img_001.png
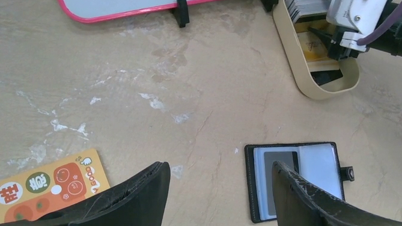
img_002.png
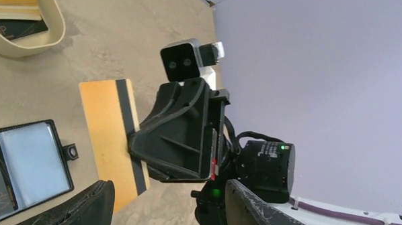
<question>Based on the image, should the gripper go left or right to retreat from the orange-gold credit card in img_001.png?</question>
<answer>Right.</answer>
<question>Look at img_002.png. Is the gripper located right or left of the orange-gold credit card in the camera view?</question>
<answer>Right.</answer>
